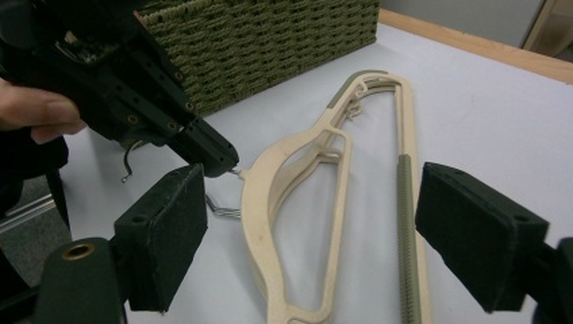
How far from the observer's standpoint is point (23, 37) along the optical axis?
0.133 metres

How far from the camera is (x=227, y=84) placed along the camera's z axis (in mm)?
338

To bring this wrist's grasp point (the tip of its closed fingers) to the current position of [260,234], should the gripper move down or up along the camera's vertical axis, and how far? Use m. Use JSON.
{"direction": "down", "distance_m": 0.040}

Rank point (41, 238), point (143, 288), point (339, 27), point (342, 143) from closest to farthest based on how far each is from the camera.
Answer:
1. point (143, 288)
2. point (342, 143)
3. point (339, 27)
4. point (41, 238)

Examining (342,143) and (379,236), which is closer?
(379,236)

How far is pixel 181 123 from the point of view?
0.633 ft

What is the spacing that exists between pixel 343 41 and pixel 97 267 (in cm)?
40.6

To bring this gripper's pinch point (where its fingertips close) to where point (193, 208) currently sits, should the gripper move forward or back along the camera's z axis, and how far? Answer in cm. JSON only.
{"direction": "back", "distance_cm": 2.5}

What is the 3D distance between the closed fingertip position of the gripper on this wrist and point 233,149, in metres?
0.098

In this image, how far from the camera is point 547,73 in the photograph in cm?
37.0

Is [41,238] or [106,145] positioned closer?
[106,145]

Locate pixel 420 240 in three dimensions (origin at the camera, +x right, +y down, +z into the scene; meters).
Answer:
(0.095, 0.056, 0.206)

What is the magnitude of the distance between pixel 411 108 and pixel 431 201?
0.242 meters

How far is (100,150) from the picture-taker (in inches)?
12.74

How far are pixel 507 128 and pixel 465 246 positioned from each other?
268mm

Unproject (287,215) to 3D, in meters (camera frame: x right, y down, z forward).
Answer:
(0.001, 0.043, 0.239)

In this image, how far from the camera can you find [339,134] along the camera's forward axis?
0.287m

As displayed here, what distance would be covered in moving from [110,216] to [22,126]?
4.92 inches

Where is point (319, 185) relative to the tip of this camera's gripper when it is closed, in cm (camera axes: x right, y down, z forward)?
(2.1, 1.4, 14.5)

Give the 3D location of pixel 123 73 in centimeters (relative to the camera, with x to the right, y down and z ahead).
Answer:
(-9.7, -5.3, 17.5)

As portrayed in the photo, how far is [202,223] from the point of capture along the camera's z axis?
9.3 cm

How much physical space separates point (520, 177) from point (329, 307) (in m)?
0.193

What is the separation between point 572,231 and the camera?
204 mm

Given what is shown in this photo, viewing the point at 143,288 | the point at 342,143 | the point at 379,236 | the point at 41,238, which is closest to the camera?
the point at 143,288

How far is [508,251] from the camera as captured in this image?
0.217ft

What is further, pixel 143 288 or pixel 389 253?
pixel 389 253

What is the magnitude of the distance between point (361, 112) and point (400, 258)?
17.1cm
